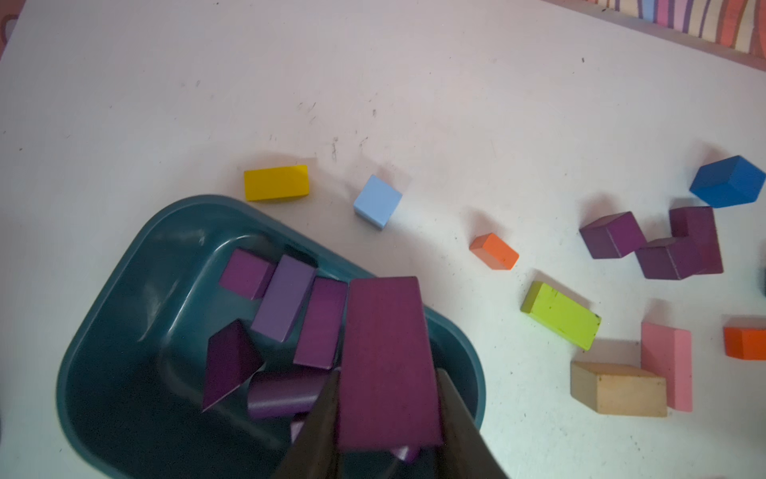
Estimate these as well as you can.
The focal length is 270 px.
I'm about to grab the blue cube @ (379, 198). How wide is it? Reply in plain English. The breadth of the blue cube @ (379, 198) is about 3.0cm.
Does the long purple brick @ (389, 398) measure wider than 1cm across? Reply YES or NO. YES.
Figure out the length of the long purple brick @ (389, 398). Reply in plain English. The maximum extent of the long purple brick @ (389, 398) is roughly 5.5cm.
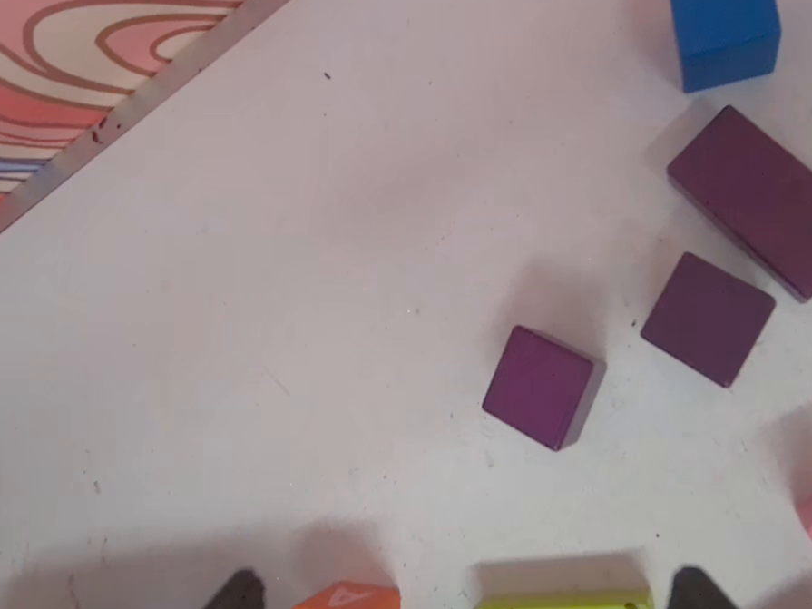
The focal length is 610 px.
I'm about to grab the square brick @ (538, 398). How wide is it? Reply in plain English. The breadth of the square brick @ (538, 398) is about 3.3cm.
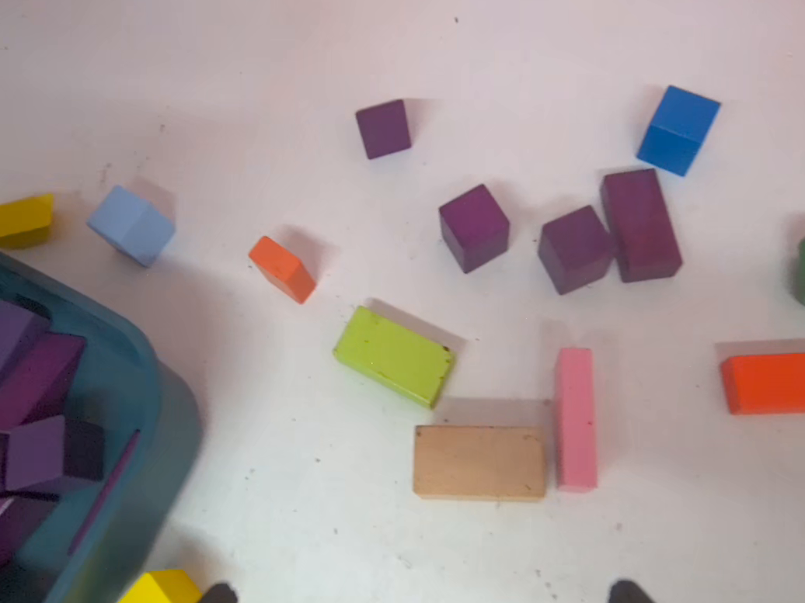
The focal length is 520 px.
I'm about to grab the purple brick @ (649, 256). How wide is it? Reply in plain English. The breadth of the purple brick @ (649, 256) is about 3.3cm.
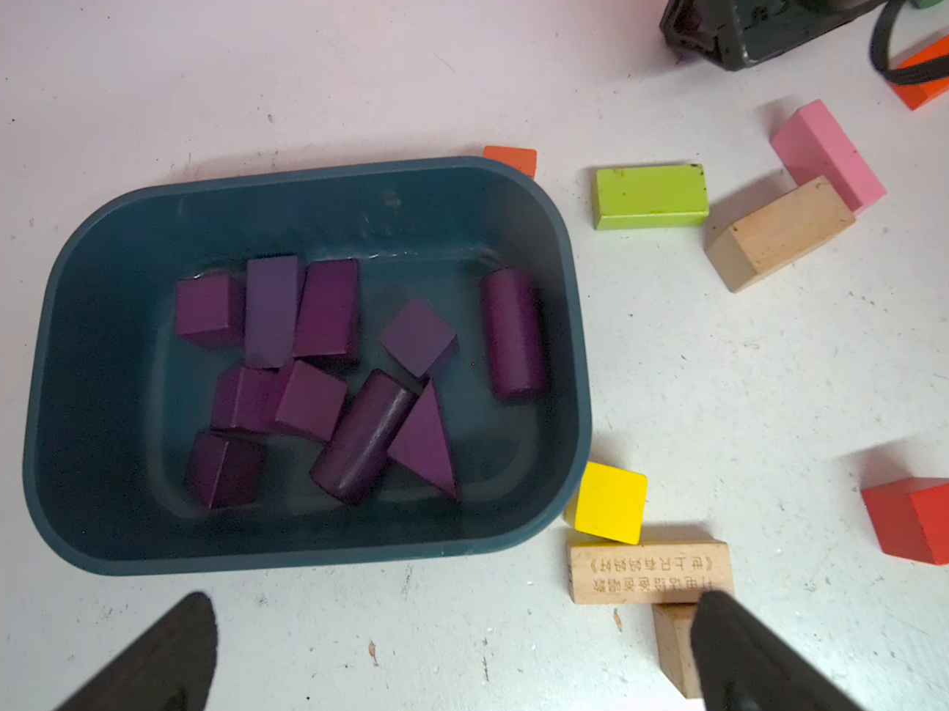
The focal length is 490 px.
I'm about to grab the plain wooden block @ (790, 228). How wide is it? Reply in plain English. The breadth of the plain wooden block @ (790, 228) is about 3.0cm.
